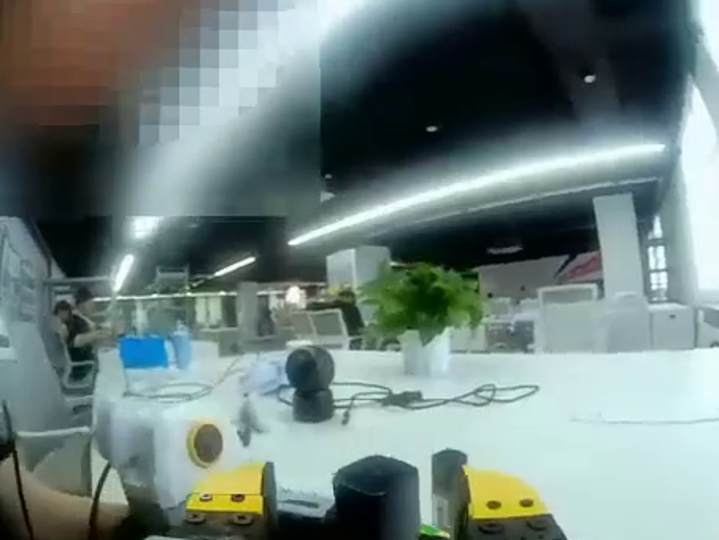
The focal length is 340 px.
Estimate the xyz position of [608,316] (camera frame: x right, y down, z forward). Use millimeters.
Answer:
(999, 160, 1074)

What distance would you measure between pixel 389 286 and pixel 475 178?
3.342 meters

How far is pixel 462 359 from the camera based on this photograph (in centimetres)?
103.6

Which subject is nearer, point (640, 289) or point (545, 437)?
point (545, 437)

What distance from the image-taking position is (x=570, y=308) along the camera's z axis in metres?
1.203

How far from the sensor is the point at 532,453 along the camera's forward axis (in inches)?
13.32

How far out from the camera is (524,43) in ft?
5.948

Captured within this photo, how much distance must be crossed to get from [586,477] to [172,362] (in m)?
1.456

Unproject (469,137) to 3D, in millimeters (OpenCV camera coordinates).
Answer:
(1092, -1385, 3138)

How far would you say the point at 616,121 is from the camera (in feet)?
7.986

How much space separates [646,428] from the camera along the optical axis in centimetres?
30.3

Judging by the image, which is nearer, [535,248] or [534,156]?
[534,156]

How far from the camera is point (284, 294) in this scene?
5.305 metres

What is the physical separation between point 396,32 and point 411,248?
3783 mm

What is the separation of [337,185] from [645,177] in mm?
4336

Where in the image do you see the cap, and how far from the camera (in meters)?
[376, 512], 0.083 meters

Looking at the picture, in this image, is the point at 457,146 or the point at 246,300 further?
the point at 246,300

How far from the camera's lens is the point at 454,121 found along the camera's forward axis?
290.4cm
